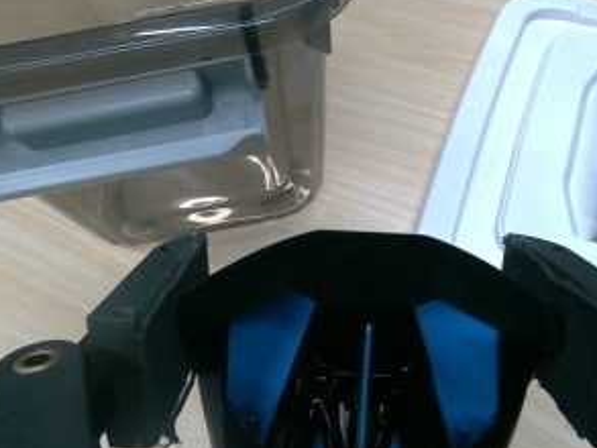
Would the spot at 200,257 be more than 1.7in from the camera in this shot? Yep
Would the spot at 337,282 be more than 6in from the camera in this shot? Nope
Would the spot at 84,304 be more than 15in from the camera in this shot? Nope
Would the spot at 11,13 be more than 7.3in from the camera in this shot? Yep
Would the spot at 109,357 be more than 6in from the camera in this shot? Nope
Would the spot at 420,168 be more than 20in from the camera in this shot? Nope
